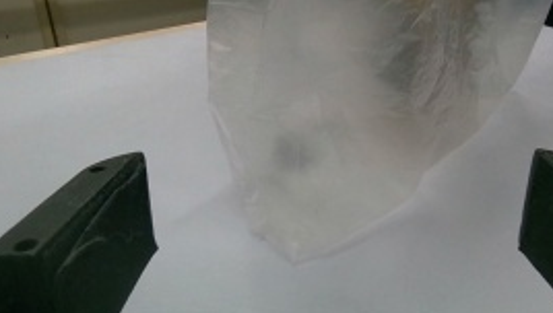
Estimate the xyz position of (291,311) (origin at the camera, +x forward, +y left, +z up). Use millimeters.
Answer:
(209, -7, -72)

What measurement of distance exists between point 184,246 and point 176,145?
0.10 metres

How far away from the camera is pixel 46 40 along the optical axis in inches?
58.72

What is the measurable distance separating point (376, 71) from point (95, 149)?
20.7 centimetres

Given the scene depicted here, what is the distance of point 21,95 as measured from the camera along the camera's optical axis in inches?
14.60

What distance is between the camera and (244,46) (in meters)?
0.24

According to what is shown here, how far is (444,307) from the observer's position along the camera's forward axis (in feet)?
0.70

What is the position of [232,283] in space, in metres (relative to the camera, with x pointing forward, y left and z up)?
(0.223, 0.022, -0.062)

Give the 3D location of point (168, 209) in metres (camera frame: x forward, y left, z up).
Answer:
(0.265, 0.063, -0.031)

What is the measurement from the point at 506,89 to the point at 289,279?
0.25m

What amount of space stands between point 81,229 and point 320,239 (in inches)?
7.38

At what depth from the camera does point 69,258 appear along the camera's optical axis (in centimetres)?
6.8

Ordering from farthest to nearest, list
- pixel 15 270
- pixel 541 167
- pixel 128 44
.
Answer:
pixel 128 44 > pixel 541 167 > pixel 15 270

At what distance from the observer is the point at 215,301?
214 millimetres

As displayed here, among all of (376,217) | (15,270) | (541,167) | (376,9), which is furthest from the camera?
(376,217)

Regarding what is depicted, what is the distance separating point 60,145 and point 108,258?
26.7cm

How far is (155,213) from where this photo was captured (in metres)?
0.26

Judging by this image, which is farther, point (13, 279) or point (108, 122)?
point (108, 122)

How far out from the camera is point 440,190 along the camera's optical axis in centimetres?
28.5

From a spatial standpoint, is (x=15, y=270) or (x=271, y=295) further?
(x=271, y=295)

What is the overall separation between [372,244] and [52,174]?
204 mm

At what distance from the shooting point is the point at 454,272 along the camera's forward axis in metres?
0.23

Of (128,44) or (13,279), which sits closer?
(13,279)
